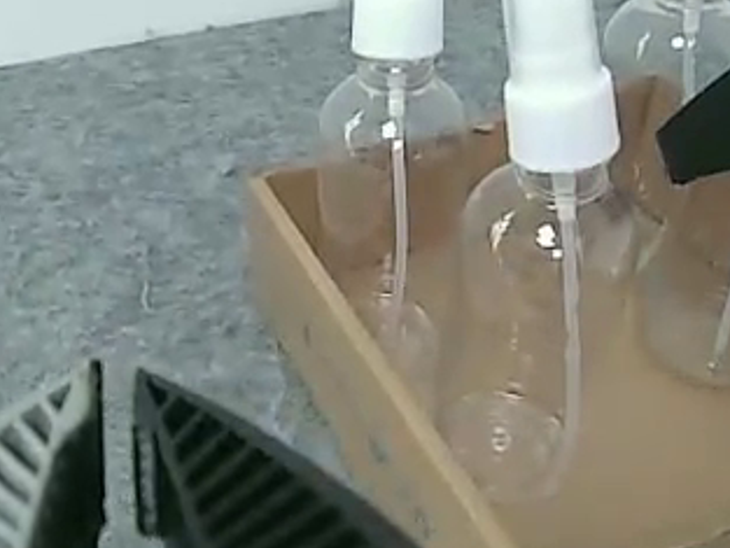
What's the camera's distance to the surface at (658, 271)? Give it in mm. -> roughly 329 millimeters
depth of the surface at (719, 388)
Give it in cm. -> roughly 31.2 centimeters
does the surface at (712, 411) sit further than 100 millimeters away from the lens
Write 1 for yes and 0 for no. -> 1
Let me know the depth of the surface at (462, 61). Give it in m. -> roughly 0.455 meters
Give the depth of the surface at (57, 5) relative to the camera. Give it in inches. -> roughly 17.6 inches
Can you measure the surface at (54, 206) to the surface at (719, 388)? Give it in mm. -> roughly 213 millimeters
